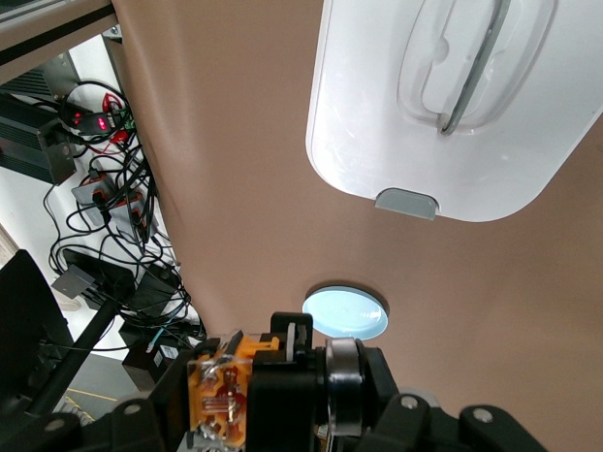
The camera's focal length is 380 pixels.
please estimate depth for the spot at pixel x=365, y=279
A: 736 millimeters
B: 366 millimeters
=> A: 736 millimeters
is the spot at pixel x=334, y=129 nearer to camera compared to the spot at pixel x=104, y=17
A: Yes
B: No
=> A: Yes
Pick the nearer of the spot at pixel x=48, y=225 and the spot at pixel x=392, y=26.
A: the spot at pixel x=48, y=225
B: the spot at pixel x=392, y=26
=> B: the spot at pixel x=392, y=26
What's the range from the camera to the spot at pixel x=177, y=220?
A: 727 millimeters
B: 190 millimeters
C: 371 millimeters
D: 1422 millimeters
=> A: 727 millimeters
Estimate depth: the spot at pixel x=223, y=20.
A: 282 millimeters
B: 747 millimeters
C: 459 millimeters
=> C: 459 millimeters
